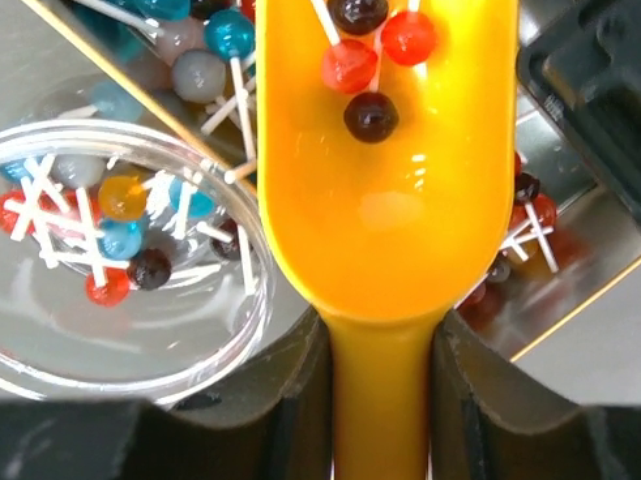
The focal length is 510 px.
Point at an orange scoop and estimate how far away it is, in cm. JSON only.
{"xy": [387, 184], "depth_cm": 13.6}
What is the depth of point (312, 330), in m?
0.114
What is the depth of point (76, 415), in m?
0.034
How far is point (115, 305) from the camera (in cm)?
19.1
